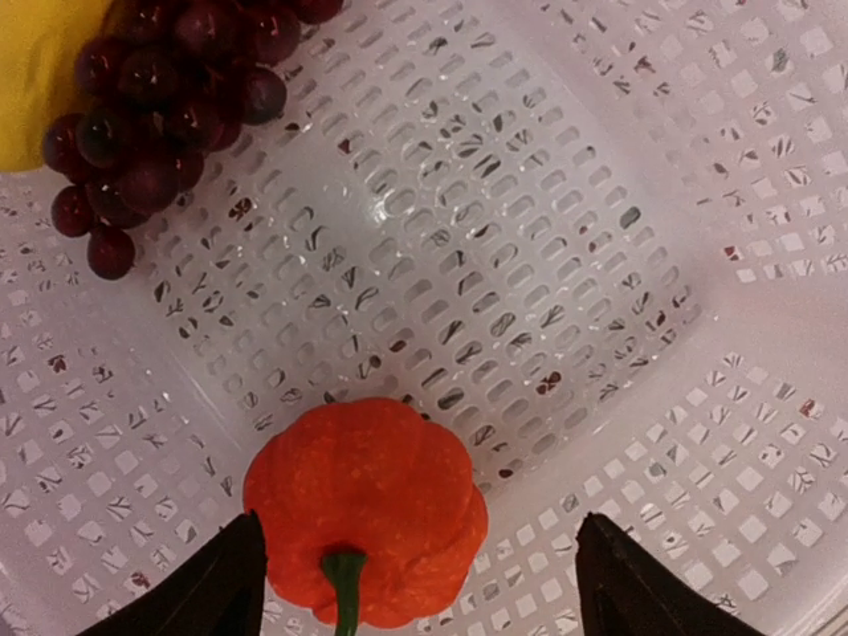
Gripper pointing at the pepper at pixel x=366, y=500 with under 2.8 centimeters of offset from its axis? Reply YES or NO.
YES.

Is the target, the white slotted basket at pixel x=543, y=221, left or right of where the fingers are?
right

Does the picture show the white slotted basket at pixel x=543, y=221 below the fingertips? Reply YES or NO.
NO.

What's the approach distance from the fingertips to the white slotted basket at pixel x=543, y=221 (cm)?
9.6

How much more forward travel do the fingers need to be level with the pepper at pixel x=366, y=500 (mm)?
18

